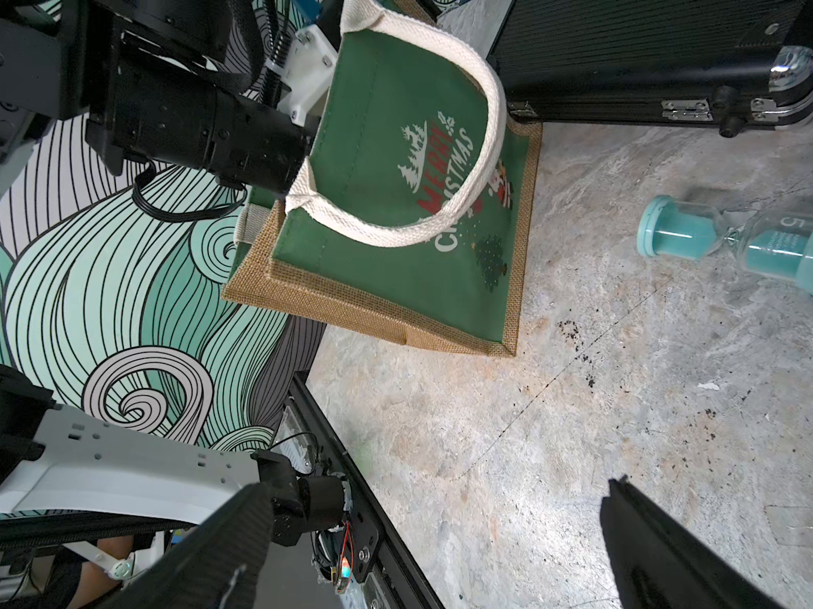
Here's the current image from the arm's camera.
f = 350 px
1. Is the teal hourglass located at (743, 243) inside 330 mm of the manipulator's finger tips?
yes
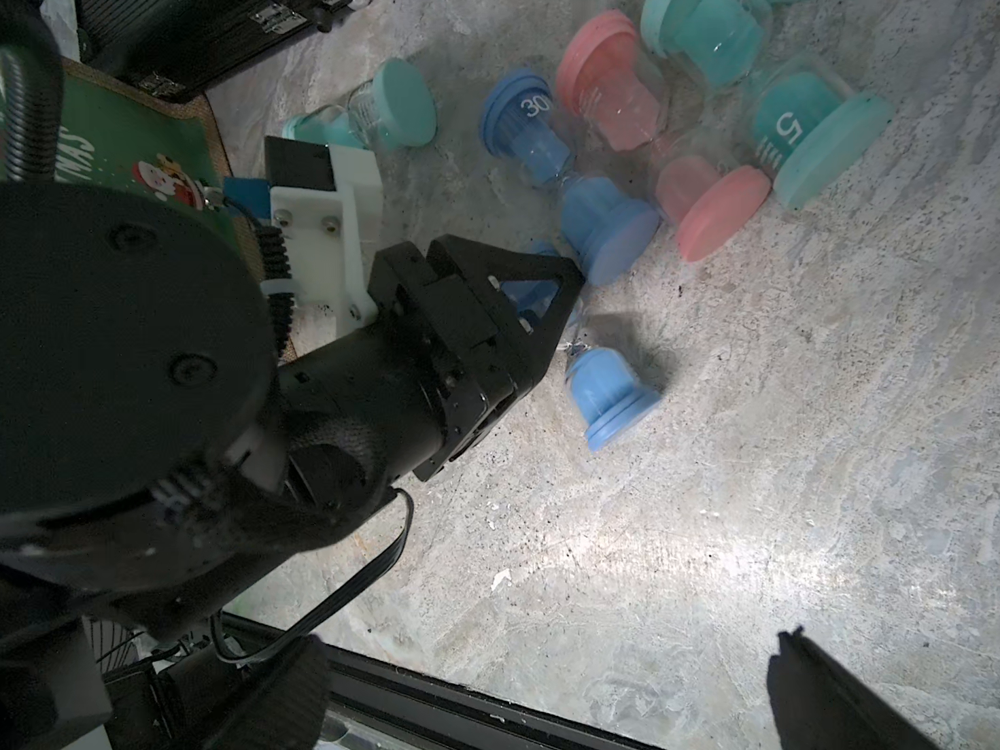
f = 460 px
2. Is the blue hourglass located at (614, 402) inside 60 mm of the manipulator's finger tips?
no
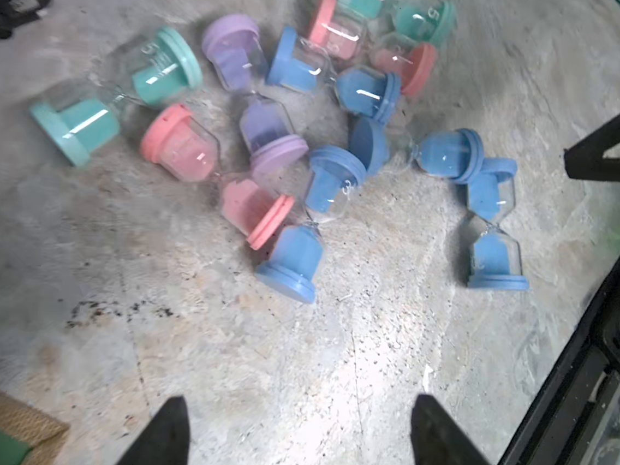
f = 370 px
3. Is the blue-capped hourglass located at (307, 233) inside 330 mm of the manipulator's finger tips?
yes
